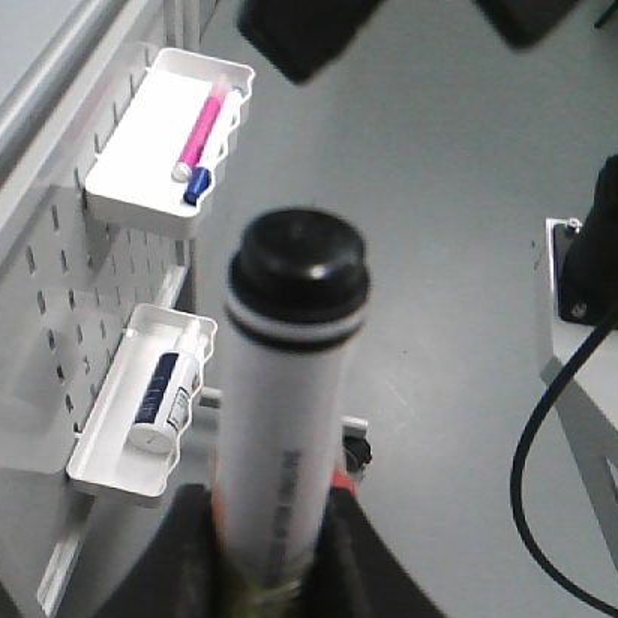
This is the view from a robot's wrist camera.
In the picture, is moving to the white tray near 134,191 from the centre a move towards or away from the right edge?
away from
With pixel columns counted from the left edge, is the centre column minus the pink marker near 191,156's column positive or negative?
positive
